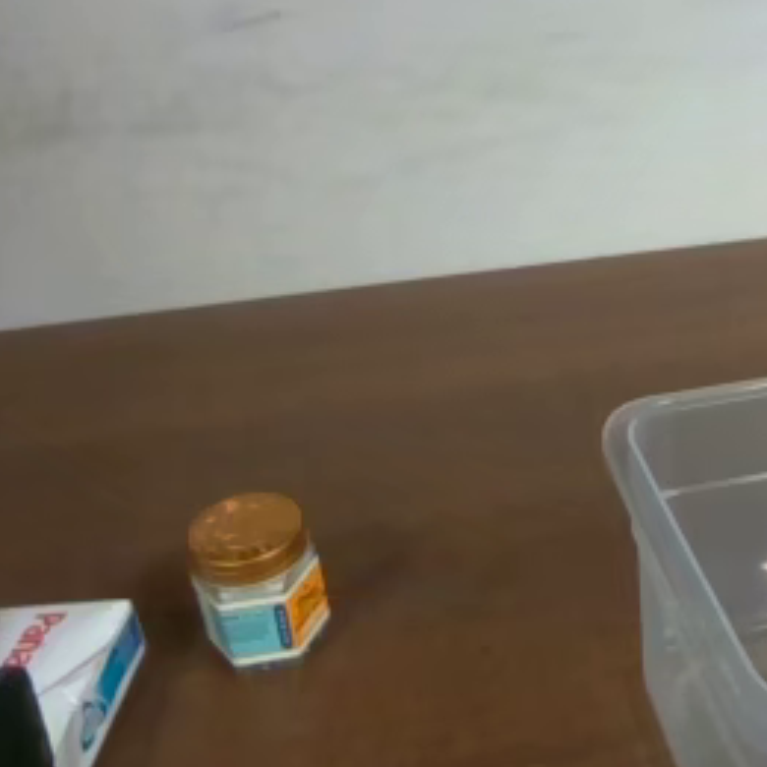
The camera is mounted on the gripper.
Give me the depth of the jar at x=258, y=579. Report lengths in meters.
About 0.318 m.

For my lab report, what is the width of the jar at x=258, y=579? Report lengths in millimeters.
It's about 41 mm across.

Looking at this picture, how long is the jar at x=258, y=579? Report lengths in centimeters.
I'd put the jar at x=258, y=579 at 5.9 cm.

